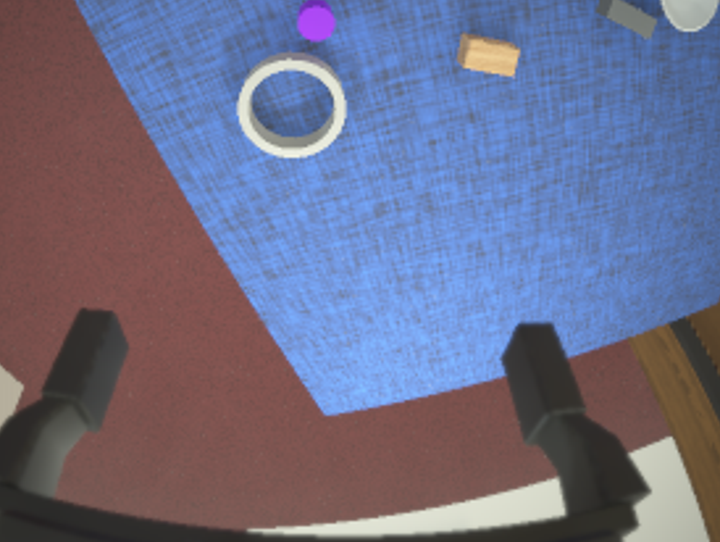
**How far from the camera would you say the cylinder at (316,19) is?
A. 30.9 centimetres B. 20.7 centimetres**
A. 30.9 centimetres

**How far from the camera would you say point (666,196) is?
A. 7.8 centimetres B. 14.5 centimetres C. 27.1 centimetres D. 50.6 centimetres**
D. 50.6 centimetres

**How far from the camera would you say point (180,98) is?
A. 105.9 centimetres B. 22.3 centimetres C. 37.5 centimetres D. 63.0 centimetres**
C. 37.5 centimetres

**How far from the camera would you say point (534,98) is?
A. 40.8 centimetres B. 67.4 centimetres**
A. 40.8 centimetres

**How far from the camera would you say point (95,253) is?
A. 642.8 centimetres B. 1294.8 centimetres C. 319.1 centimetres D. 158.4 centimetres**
D. 158.4 centimetres

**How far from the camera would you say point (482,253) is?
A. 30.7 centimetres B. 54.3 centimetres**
B. 54.3 centimetres

